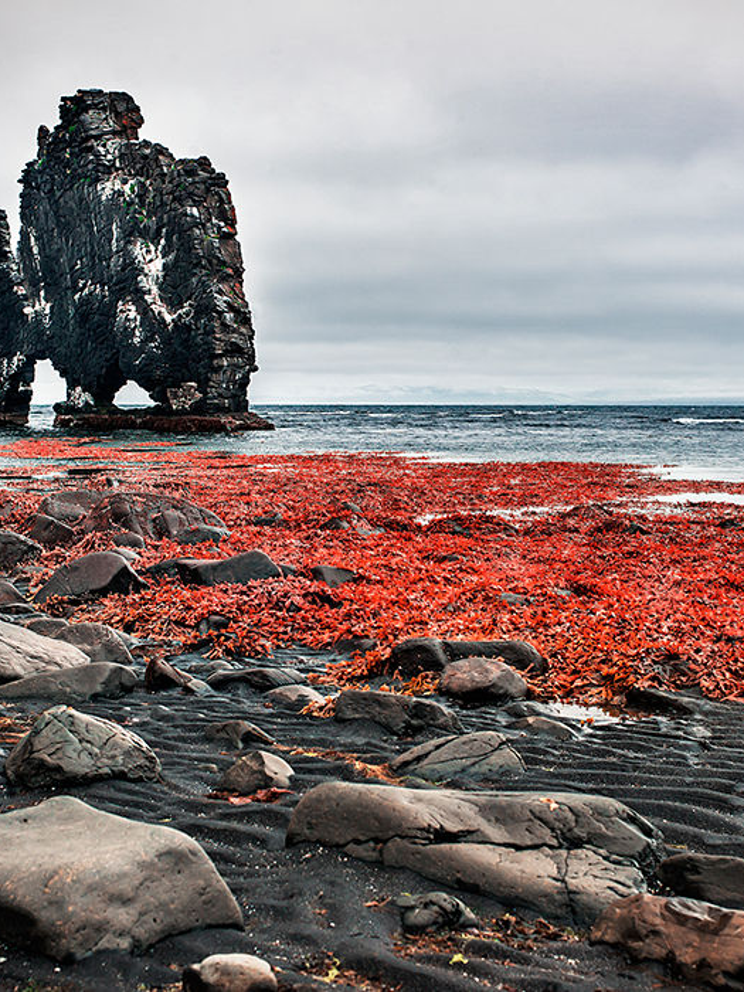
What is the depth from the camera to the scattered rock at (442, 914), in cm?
305.7
